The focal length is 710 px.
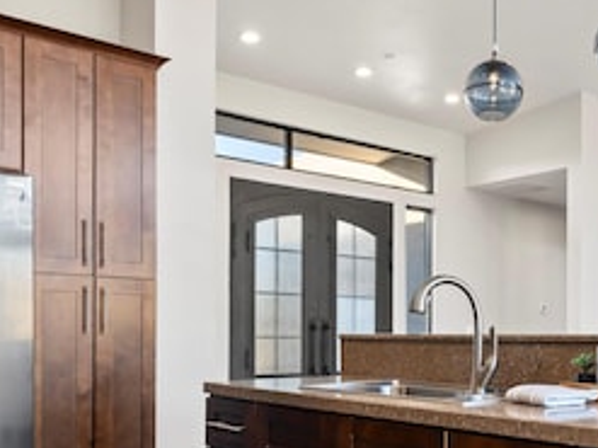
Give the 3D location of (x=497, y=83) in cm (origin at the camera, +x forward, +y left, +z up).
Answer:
(310, -87, 60)

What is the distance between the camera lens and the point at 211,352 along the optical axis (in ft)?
13.0

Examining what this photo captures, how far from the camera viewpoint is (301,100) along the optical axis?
23.6 ft

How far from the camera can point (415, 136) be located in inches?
306

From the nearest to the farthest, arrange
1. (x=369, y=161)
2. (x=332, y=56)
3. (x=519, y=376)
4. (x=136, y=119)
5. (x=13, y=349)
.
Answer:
(x=519, y=376)
(x=13, y=349)
(x=136, y=119)
(x=332, y=56)
(x=369, y=161)

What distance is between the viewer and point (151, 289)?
3.83m

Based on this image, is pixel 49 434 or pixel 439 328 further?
pixel 439 328

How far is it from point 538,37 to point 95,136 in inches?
142

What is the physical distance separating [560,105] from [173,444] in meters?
5.11

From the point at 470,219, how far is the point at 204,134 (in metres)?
4.51

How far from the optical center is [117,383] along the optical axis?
365 centimetres

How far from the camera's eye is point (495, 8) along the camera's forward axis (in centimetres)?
525

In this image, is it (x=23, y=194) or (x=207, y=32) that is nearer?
(x=23, y=194)

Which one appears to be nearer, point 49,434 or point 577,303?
point 49,434

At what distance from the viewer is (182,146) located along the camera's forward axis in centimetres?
409

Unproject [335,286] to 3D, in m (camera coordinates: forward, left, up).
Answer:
(7.02, -0.38, -0.63)

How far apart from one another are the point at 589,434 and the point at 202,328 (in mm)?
2909

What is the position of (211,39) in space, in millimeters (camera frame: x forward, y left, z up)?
(4260, 425, 969)

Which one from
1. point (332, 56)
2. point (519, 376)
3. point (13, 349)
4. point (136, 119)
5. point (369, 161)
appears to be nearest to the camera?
point (519, 376)

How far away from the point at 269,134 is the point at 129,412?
3.83 m

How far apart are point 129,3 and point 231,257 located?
259cm

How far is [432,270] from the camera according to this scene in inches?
299

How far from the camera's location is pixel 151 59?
3965 mm
